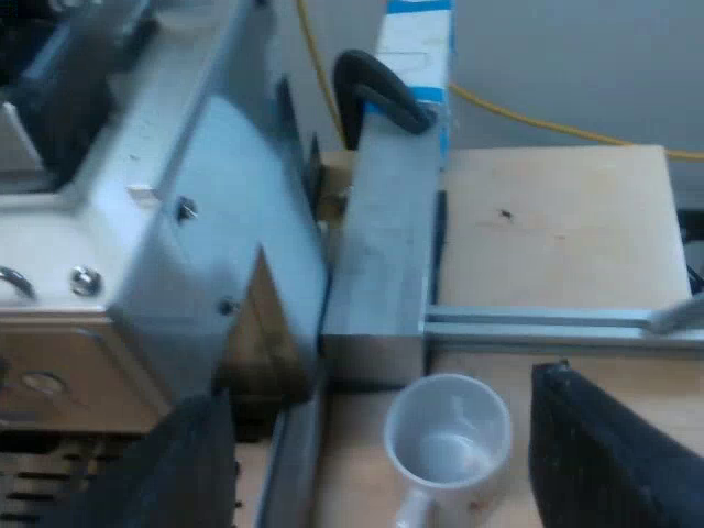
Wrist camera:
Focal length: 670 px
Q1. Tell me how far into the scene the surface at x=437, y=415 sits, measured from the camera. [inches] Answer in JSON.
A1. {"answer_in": 19.1}

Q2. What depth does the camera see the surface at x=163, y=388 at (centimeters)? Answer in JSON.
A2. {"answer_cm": 28.3}

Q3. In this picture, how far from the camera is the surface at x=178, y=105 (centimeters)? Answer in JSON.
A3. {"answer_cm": 30.4}

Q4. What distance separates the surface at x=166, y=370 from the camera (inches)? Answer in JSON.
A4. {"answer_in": 11.1}

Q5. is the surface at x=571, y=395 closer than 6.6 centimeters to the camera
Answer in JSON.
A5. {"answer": false}

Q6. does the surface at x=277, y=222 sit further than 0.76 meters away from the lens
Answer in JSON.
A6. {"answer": false}

